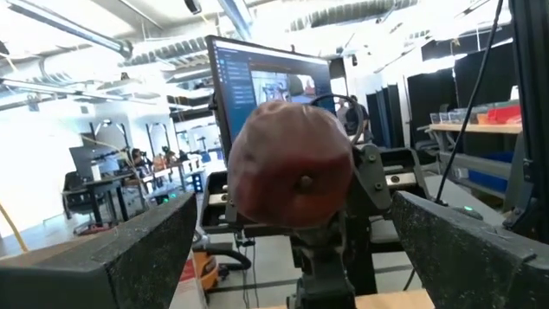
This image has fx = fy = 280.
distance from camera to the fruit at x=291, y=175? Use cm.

12.4

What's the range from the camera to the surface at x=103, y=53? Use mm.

4315

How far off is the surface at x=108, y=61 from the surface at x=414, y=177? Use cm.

514.6

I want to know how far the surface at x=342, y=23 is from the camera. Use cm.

388.3

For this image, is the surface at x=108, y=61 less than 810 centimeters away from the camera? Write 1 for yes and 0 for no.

1

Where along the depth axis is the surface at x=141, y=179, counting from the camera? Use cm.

402.4

